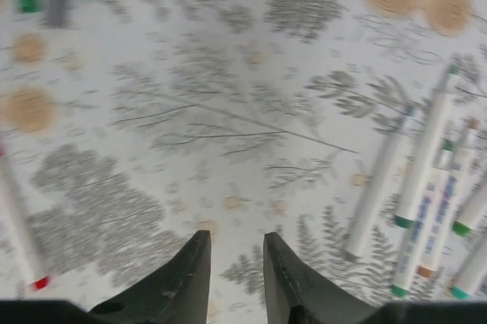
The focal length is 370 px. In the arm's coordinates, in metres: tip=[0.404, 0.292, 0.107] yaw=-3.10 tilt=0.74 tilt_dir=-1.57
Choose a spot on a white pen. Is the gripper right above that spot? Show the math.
White pen: pixel (482, 260)
Spot straight below the gripper: (233, 200)
Offset right in the image ≈ 0.174 m
Offset up in the image ≈ -0.044 m
Image right, in the arm's axes = (cos(yaw), sin(yaw)) = (cos(-3.10), sin(-3.10)) = (-0.999, -0.042)
Image up, in the arm's axes = (-sin(yaw), cos(yaw)) = (0.042, -0.999)
Move = offset right · image right + offset up · image up = 0.174 · (-0.999, -0.042) + (-0.044) · (0.042, -0.999) = (-0.176, 0.037) m
Goal = tip + move = (0.404, 0.292) + (-0.176, 0.037) = (0.228, 0.329) m
Distance to move = √((-0.176)² + 0.037²) = 0.180 m
Lined up (within 0.02 m)? 0.180 ≥ 0.02, so no
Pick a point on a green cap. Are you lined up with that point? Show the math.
Green cap: pixel (461, 230)
Spot straight below the gripper: (233, 200)
Offset right in the image ≈ 0.157 m
Offset up in the image ≈ -0.022 m
Image right, in the arm's axes = (cos(yaw), sin(yaw)) = (cos(-3.10), sin(-3.10)) = (-0.999, -0.042)
Image up, in the arm's axes = (-sin(yaw), cos(yaw)) = (0.042, -0.999)
Move = offset right · image right + offset up · image up = 0.157 · (-0.999, -0.042) + (-0.022) · (0.042, -0.999) = (-0.158, 0.015) m
Goal = tip + move = (0.404, 0.292) + (-0.158, 0.015) = (0.246, 0.307) m
Distance to move = √((-0.158)² + 0.015²) = 0.159 m
Lined up (within 0.02 m)? 0.159 ≥ 0.02, so no
